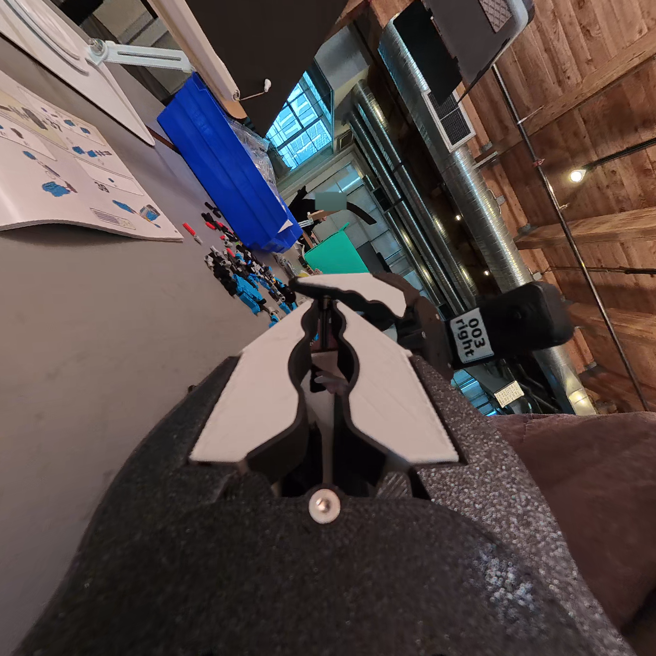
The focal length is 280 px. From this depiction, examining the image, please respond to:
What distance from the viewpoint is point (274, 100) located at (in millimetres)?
452

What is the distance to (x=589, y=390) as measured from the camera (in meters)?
4.12

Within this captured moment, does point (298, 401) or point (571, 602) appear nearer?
point (571, 602)

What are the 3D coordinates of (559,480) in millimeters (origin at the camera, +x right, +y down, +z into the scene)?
(247, 163, 294)

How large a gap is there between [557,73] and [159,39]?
4264 mm

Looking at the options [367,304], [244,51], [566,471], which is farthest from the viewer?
[244,51]

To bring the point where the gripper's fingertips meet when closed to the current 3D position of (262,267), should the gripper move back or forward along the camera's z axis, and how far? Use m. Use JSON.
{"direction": "forward", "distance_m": 0.384}

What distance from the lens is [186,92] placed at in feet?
1.51

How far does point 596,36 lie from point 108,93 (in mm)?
3514

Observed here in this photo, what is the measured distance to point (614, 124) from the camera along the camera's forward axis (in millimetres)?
2338

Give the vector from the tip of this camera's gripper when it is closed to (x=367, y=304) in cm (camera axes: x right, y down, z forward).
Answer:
(2.5, 0.0, 2.1)

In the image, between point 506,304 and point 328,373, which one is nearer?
point 328,373

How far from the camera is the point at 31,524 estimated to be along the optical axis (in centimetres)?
9.0

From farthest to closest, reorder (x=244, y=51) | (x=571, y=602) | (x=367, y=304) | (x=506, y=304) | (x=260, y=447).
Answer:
(x=244, y=51), (x=506, y=304), (x=367, y=304), (x=260, y=447), (x=571, y=602)

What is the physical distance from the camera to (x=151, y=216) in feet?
0.88

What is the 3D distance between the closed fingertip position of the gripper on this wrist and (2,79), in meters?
0.27

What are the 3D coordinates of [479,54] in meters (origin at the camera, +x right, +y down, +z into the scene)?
(0.346, -0.623, 0.627)

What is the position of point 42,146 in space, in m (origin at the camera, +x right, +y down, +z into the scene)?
(-0.184, -0.117, 0.177)

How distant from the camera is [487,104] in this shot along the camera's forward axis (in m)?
3.26

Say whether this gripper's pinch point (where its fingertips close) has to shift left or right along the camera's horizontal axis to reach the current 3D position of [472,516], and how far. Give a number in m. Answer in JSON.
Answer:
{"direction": "right", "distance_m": 0.028}

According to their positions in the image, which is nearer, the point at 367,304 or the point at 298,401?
the point at 298,401

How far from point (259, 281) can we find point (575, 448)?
0.48 m

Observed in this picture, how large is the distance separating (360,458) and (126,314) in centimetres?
17.5

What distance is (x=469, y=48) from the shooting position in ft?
2.08

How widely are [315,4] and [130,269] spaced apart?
49.3 centimetres

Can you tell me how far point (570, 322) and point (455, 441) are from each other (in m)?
0.17

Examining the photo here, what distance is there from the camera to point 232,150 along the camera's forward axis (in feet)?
1.57
